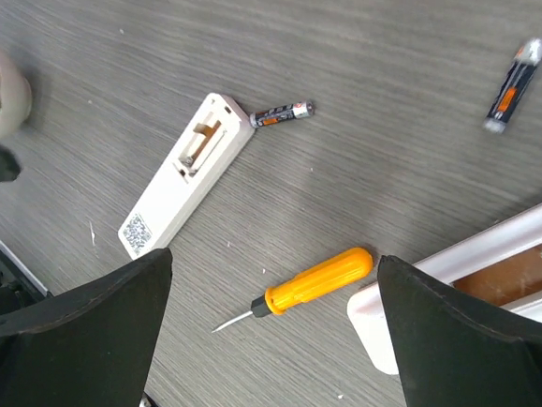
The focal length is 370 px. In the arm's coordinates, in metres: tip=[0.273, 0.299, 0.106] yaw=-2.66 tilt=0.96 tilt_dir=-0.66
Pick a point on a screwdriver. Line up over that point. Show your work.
Screwdriver: at (350, 265)
Going straight down, the gripper lands at: (348, 242)
Error right in the image ≈ 0.007 m
Error up in the image ≈ -0.011 m
Image right, in the arm's axes = (cos(yaw), sin(yaw)) = (cos(-2.66), sin(-2.66)) = (-0.886, -0.463)
Image up, in the arm's axes = (-sin(yaw), cos(yaw)) = (0.463, -0.886)
Move = error right × image right + error up × image up = 0.007 × (-0.886, -0.463) + (-0.011) × (0.463, -0.886) = (-0.011, 0.007) m
Goal = tip + move = (0.273, 0.299) + (-0.011, 0.007) = (0.262, 0.306) m
Length of the move = √((-0.011)² + 0.007²) = 0.013 m
Lined up already (within 0.02 m)? 0.013 < 0.02, so yes
